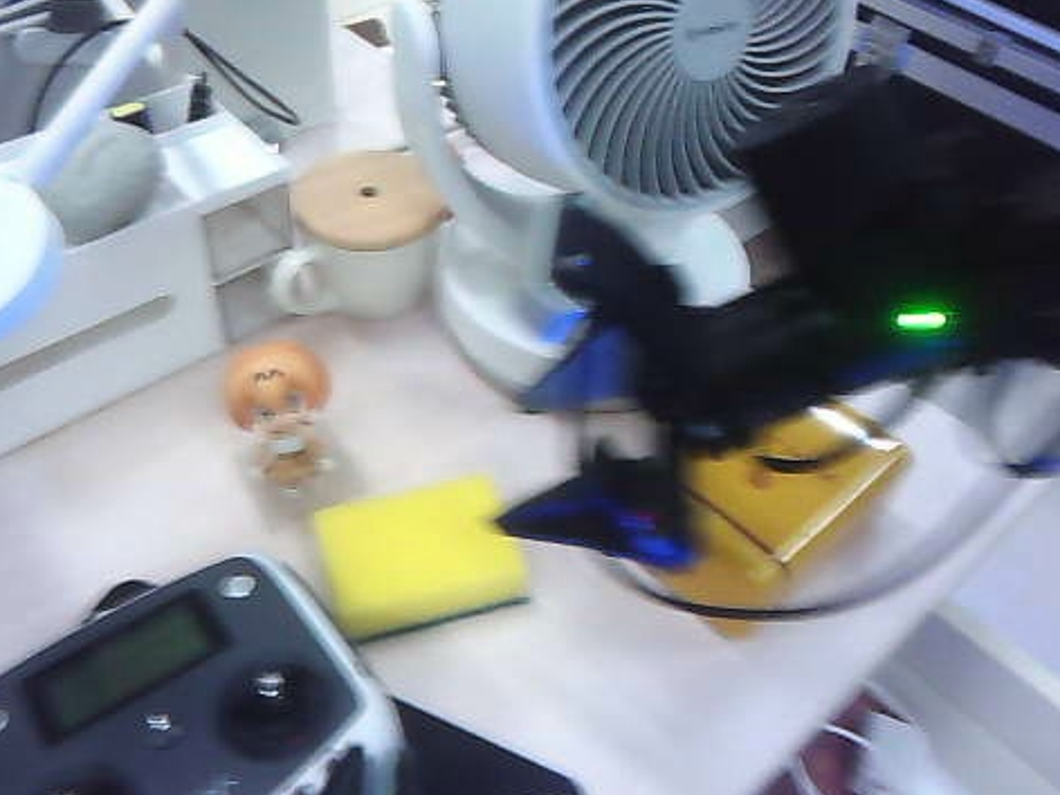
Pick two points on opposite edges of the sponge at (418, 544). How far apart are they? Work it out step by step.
True size ≈ 7.2 cm
Edges: (407, 492), (435, 622)
Apparent size = √((435 - 407)² + (622 - 492)²) = 133 px
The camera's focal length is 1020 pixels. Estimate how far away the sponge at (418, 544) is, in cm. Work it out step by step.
Distance from the camera = focal length × true size / apparent size = 1020 × 7.2 / 133 = 55.2 cm
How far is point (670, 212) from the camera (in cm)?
53.6
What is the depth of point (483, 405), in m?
0.649
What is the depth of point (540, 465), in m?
0.616
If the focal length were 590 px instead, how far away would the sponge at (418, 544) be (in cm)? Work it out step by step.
Distance from the camera = focal length × true size / apparent size = 590 × 7.2 / 133 = 31.9 cm
